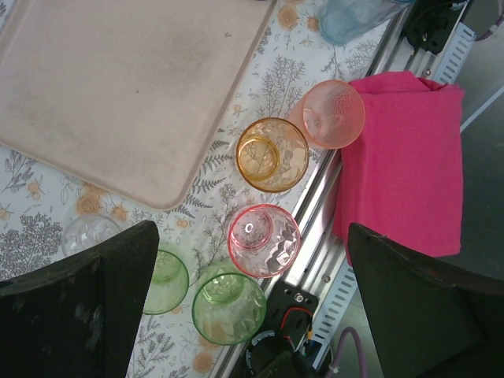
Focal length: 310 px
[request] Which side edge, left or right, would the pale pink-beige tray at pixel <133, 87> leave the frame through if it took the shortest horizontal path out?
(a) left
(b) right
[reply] a
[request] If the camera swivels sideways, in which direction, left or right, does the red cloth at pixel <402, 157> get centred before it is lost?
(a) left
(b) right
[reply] b
